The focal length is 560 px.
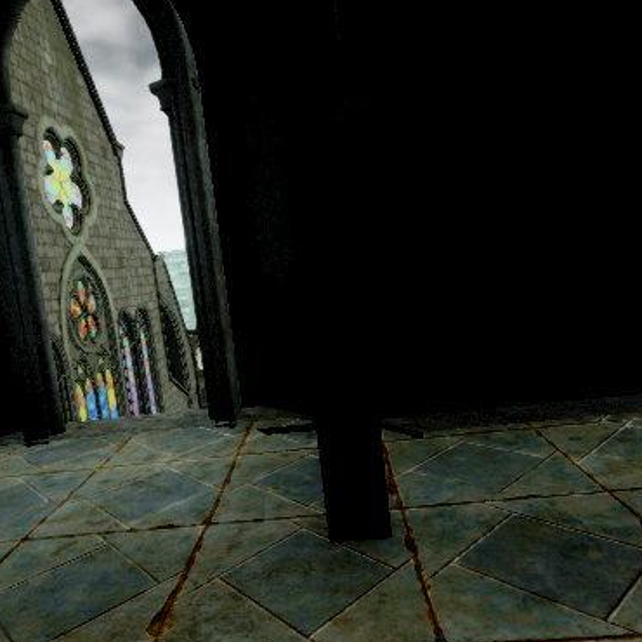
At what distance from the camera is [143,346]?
1039 inches

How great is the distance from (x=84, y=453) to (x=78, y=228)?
17.0 m

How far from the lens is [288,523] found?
335 cm

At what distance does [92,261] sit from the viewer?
20467mm

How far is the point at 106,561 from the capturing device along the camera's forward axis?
10.2 ft

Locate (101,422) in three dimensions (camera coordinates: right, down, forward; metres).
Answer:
(-2.42, 1.10, 5.93)

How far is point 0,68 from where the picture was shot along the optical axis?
5191mm

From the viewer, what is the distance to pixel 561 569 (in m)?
2.66

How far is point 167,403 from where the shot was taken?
91.6 feet

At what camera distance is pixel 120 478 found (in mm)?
4367

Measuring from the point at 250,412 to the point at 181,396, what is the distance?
1024 inches

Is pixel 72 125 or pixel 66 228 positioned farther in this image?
pixel 72 125

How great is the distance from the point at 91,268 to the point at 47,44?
7931 millimetres

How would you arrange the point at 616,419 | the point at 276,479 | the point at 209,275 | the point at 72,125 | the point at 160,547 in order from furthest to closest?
the point at 72,125
the point at 209,275
the point at 616,419
the point at 276,479
the point at 160,547

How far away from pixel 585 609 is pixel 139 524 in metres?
2.53

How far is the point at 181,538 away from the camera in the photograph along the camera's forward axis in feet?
10.8

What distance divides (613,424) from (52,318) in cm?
1674

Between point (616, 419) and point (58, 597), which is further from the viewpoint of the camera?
point (616, 419)

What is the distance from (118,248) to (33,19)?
894cm

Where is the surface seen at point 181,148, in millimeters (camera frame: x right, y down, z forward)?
(-1340, -1632, 5147)

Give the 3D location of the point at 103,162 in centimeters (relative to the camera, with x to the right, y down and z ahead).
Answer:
(-926, -670, 2278)

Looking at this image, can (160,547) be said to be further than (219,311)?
No

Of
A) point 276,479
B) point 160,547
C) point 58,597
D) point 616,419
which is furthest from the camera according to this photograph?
point 616,419
